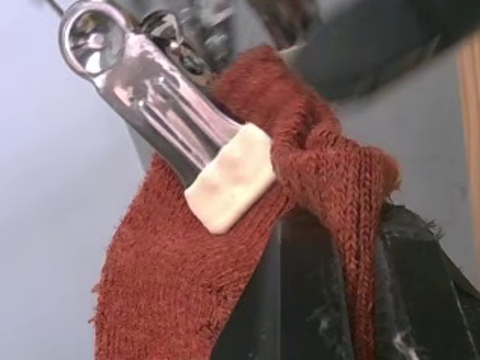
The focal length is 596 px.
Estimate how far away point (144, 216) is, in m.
0.127
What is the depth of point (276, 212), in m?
0.106
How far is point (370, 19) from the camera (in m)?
0.121
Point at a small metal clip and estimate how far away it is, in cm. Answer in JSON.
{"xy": [150, 98], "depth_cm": 12.4}
